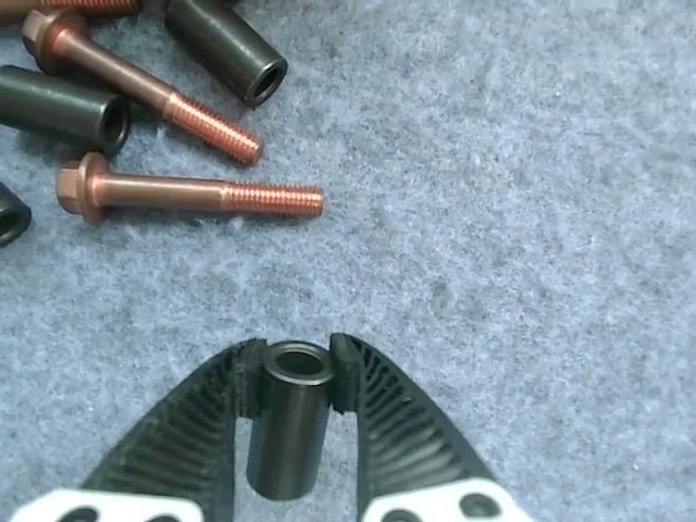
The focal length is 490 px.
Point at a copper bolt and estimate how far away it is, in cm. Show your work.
Location: (88, 187)
Opposite edges: (57, 187), (318, 187)
Size in pixels = 318 - 57 = 261 px
Physical size ≈ 7.1 cm
Depth = focal length × physical size / size in pixels = 490 × 7.1 / 261 = 13.3 cm
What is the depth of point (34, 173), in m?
0.152
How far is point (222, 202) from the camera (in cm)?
14.3
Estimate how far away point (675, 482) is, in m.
0.148
